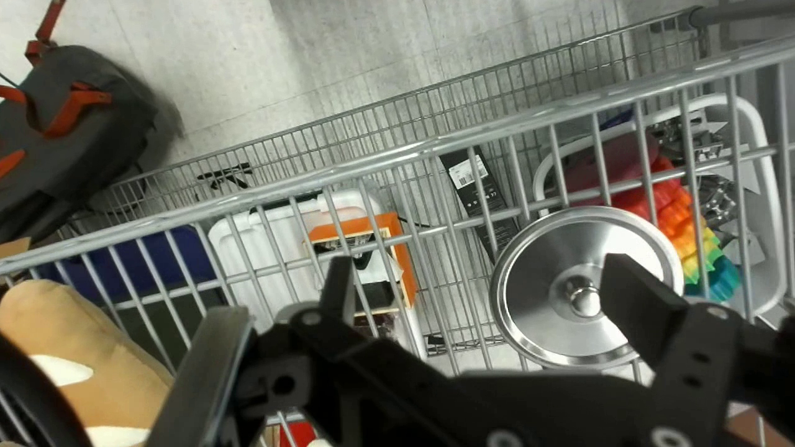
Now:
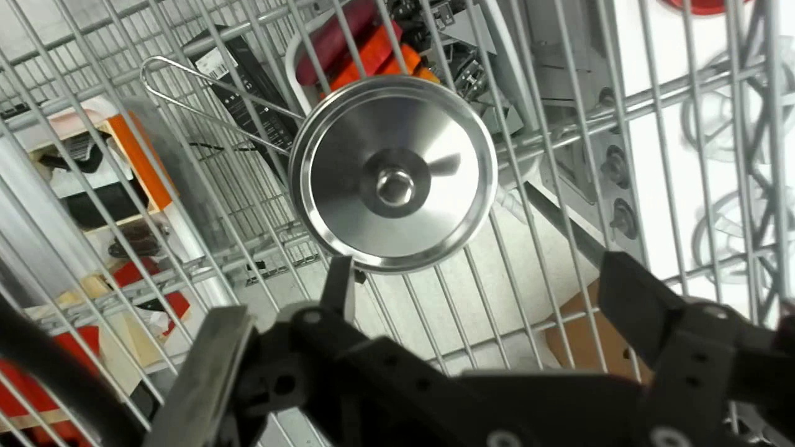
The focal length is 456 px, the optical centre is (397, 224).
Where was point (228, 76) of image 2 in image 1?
[474, 185]
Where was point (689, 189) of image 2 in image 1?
out of view
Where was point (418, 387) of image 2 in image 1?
on the gripper
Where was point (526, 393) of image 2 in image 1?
on the gripper
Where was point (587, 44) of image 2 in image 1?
out of view
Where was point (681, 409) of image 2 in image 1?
on the gripper
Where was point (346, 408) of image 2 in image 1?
on the gripper
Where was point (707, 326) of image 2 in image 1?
on the gripper
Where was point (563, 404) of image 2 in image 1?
on the gripper
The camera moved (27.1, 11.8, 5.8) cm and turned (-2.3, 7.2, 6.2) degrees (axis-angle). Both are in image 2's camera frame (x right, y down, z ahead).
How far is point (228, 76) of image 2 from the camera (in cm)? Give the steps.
In image 1: (474, 185)
Lens distortion: small
Corrected for the turn = (474, 185) rotated by (2.3, -7.2, -6.2) degrees = (411, 162)
Parallax in x = 411 - 228 = 183 px
Pixels from centre = 411 - 397 = 14 px
Depth = (focal length * move right - pixels from centre * move ahead) / parallax = (456 * 27.1 - 14 * 5.8) / 183 = (12357.6 - 81.2) / 183 = 12276.4 / 183 = 67.1 cm
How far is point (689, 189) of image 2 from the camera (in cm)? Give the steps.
In image 1: out of view, so can't triangulate
Depth ≈ 52.2 cm
